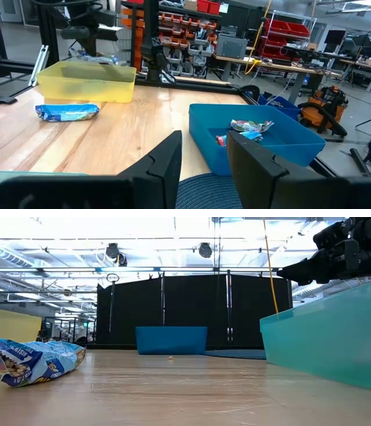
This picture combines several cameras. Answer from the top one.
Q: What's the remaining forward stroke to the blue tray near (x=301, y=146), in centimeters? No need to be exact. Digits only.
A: 21
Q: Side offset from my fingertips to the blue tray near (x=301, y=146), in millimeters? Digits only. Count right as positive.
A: 209
